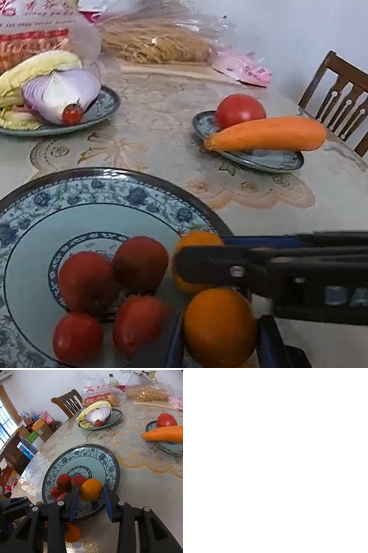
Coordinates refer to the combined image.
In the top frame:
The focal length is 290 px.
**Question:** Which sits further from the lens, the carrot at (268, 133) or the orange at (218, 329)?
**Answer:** the carrot

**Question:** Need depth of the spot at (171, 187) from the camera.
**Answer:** 225 millimeters

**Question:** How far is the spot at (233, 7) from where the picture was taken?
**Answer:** 1093 millimeters

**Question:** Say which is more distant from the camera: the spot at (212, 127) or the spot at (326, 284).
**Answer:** the spot at (212, 127)

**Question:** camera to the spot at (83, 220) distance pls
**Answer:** 195 millimeters

